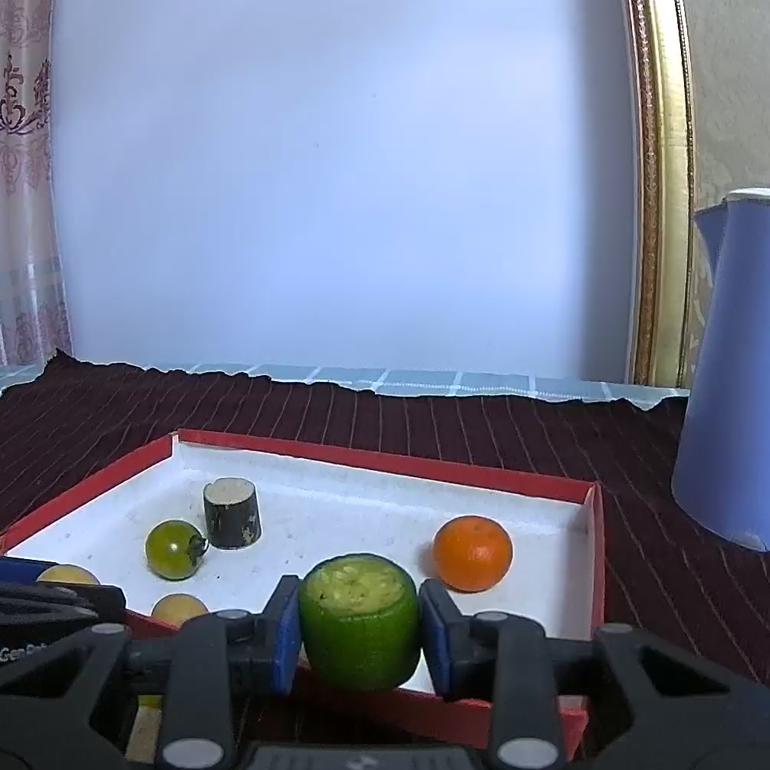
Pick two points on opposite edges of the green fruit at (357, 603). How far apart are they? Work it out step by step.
Physical span ≈ 3.2 cm
Opposite edges: (355, 554), (363, 691)
Span in the image = √((363 − 355)² + (691 − 554)²) = 137 px
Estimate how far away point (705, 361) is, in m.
0.34
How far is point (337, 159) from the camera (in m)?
0.85
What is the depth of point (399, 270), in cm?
89.3
